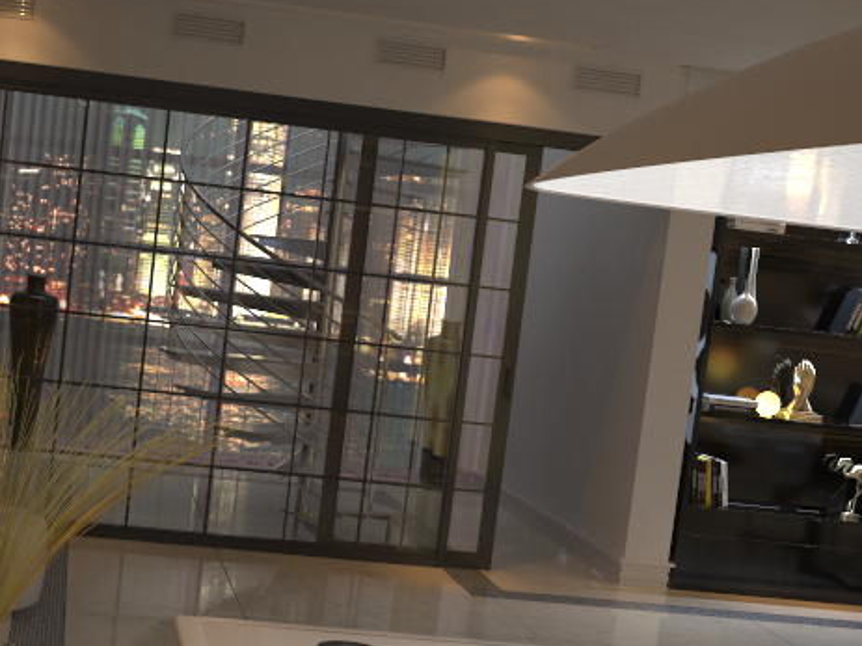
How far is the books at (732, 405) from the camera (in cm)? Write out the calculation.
Edge pixels: (702, 403), (756, 408)
Actual span ≈ 28.5 cm
Span in the image = √((756 − 702)² + (408 − 403)²) = 54 px
Focal length ≈ 1650 px
Distance = focal length × actual span / span in the image = 1650 × 28.5 / 54 = 870.8 cm
